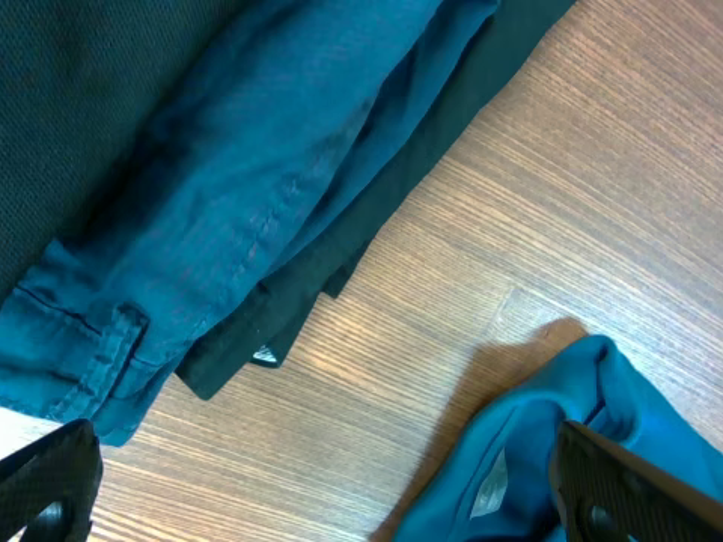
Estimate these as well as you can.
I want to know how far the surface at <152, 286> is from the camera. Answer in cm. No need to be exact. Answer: It's roughly 15 centimetres from the lens.
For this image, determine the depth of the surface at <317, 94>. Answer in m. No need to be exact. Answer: The depth is 0.14 metres.
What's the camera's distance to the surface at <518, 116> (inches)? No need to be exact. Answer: About 11 inches.
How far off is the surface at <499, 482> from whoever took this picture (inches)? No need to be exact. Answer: Around 12 inches.
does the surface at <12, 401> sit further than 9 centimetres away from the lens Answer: yes
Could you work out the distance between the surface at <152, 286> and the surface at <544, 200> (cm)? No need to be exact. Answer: It comes to 22 centimetres.
